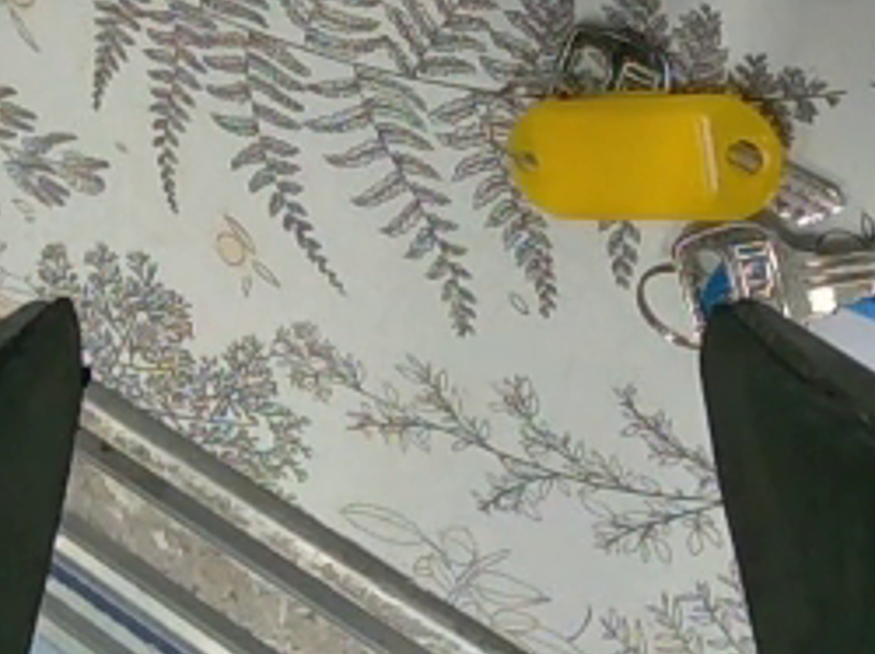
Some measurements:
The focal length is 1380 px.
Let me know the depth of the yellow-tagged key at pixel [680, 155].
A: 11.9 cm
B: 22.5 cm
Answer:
B: 22.5 cm
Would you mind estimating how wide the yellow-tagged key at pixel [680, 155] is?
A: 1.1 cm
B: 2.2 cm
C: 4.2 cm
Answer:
B: 2.2 cm
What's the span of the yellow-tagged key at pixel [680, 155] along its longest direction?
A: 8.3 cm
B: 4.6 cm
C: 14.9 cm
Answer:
B: 4.6 cm
